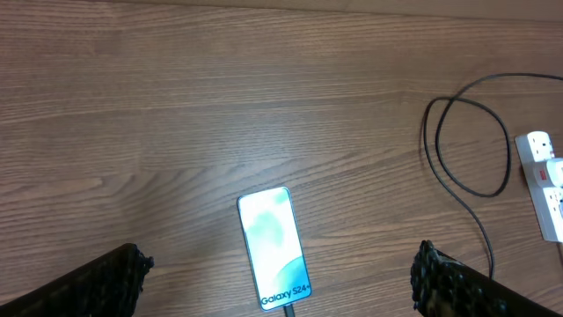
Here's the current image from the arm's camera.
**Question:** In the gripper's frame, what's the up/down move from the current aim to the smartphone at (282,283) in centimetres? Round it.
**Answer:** 25cm down.

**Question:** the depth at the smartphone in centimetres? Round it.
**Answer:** 39cm.

